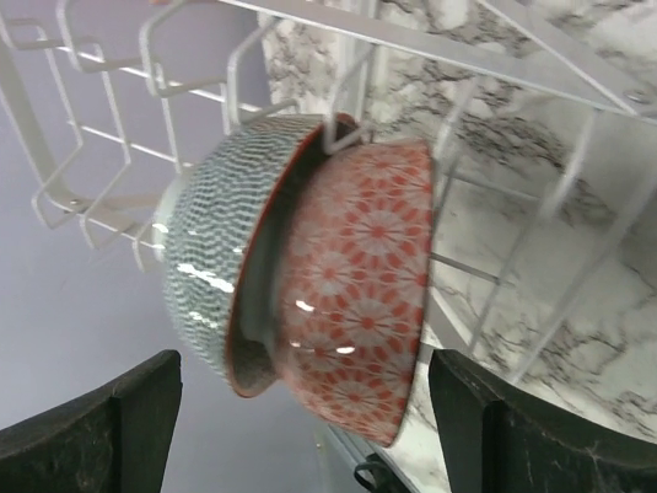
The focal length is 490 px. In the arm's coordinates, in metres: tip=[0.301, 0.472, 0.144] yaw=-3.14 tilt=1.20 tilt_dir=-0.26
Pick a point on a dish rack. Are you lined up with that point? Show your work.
Dish rack: pixel (583, 79)
Where the gripper would land, going straight down: (305, 356)
Gap right in the image: about -0.021 m, after correcting for the viewing angle (in raw pixels, the point is right of the landing spot)
Gap up in the image: about 0.067 m
Image right, in the arm's axes = (cos(yaw), sin(yaw)) = (cos(-3.14), sin(-3.14)) = (-1.000, -0.002)
Image up, in the arm's axes = (-sin(yaw), cos(yaw)) = (0.002, -1.000)
Move = gap right * image right + gap up * image up = -0.021 * (-1.000, -0.002) + 0.067 * (0.002, -1.000) = (0.021, -0.067) m
New position = tip + move = (0.301, 0.472) + (0.021, -0.067) = (0.322, 0.405) m
Length of the move = sqrt(0.021^2 + (-0.067)^2) = 0.070 m
Lined up (within 0.02 m)? 0.070 >= 0.02, so no
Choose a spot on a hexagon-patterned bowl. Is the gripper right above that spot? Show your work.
Hexagon-patterned bowl: pixel (354, 269)
Where the gripper would land, going straight down: (305, 356)
Gap right in the image: about 0.001 m
Gap up in the image: about 0.028 m
Image right, in the arm's axes = (cos(yaw), sin(yaw)) = (cos(-3.14), sin(-3.14)) = (-1.000, -0.002)
Image up, in the arm's axes = (-sin(yaw), cos(yaw)) = (0.002, -1.000)
Move = gap right * image right + gap up * image up = 0.001 * (-1.000, -0.002) + 0.028 * (0.002, -1.000) = (-0.001, -0.028) m
New position = tip + move = (0.301, 0.472) + (-0.001, -0.028) = (0.300, 0.444) m
Length of the move = sqrt((-0.001)^2 + (-0.028)^2) = 0.028 m
Lined up (within 0.02 m)? 0.028 >= 0.02, so no
